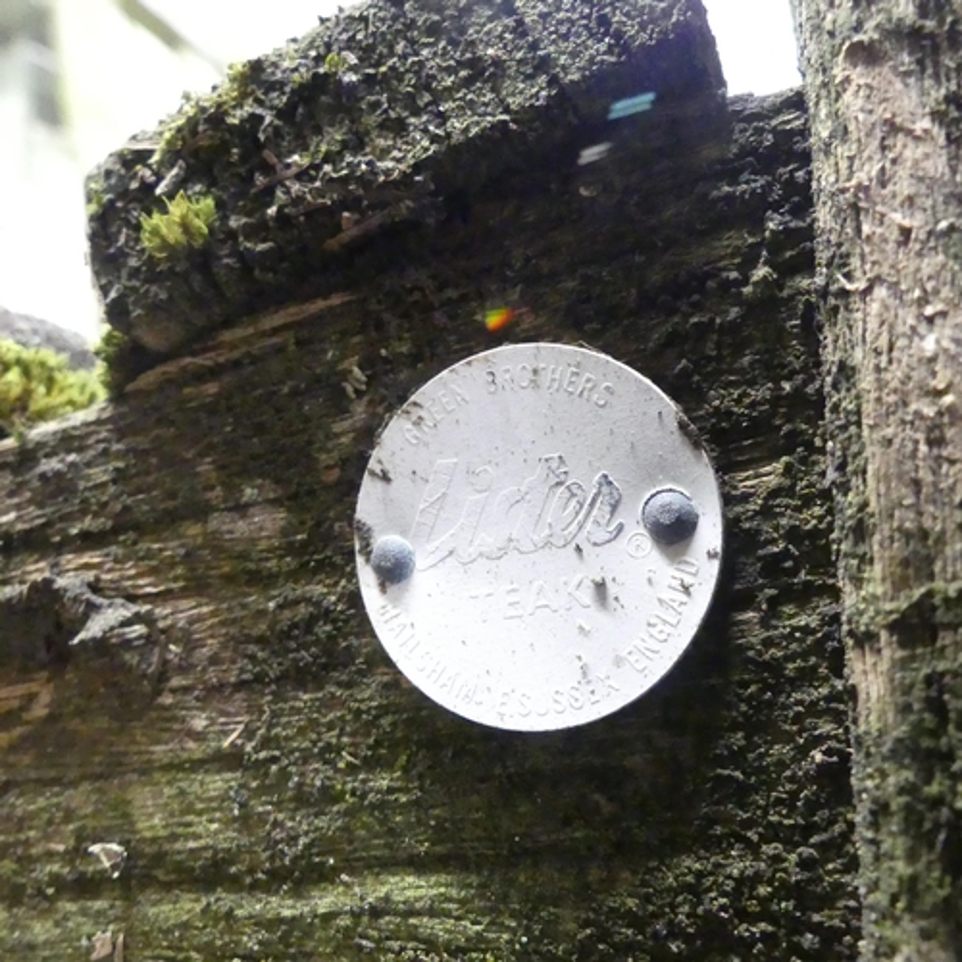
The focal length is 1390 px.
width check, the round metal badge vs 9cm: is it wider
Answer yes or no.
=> no
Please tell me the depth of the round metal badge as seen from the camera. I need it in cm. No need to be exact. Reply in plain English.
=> 14cm from the camera.
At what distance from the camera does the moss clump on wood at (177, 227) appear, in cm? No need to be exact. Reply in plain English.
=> Looks like 16cm.
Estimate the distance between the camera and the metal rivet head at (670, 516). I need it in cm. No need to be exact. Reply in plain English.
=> Roughly 13cm.
